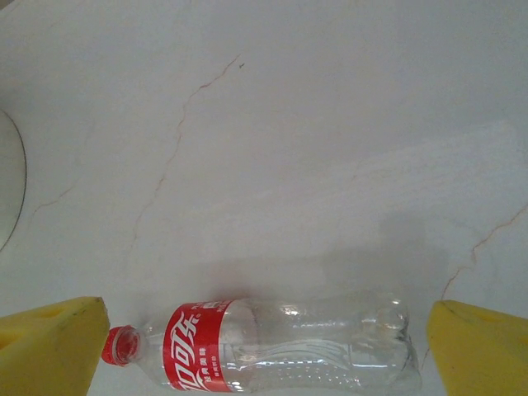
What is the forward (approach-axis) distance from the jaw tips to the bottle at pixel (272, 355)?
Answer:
approx. 71 millimetres
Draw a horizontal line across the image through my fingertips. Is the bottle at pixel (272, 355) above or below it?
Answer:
below
